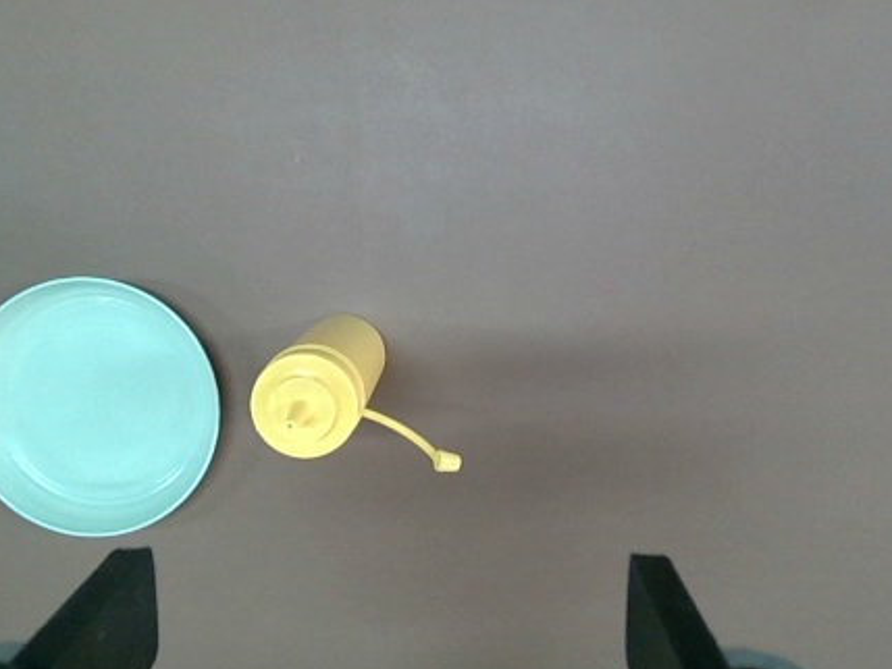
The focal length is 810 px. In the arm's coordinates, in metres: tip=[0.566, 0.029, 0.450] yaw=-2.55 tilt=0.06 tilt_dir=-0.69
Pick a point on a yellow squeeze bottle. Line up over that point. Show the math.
Yellow squeeze bottle: pixel (310, 393)
Where the gripper would land: (443, 325)
Offset right in the picture ≈ -0.070 m
Offset up in the picture ≈ -0.018 m
Picture right, in the arm's axes = (cos(yaw), sin(yaw)) = (cos(-2.55), sin(-2.55)) = (-0.830, -0.558)
Picture up, in the arm's axes = (-sin(yaw), cos(yaw)) = (0.558, -0.830)
Move = offset right × picture right + offset up × picture up = -0.070 × (-0.830, -0.558) + (-0.018) × (0.558, -0.830) = (0.048, 0.054) m
Target = tip + move = (0.566, 0.029) + (0.048, 0.054) = (0.614, 0.083) m
Length of the move = √(0.048² + 0.054²) = 0.072 m
Lined up before moving (within 0.02 m)? 0.072 ≥ 0.02, so no
